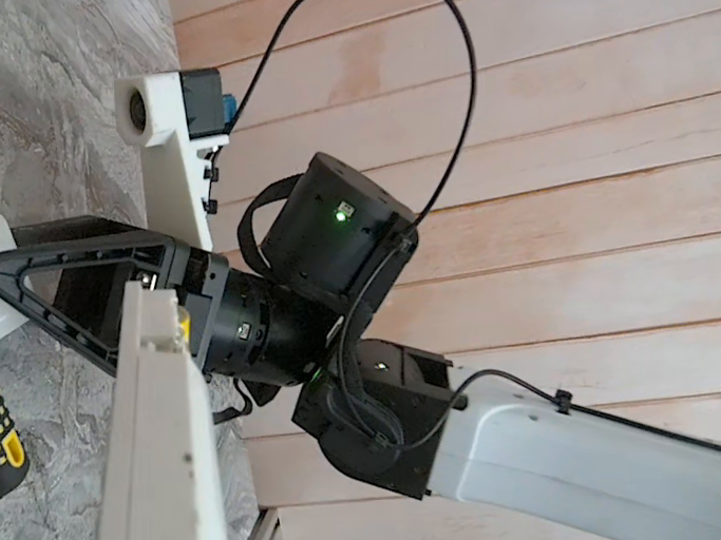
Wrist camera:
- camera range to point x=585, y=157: 30 in
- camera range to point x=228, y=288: 14 in
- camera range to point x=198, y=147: 13 in
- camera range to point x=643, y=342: 30 in
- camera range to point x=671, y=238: 30 in
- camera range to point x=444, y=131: 30 in
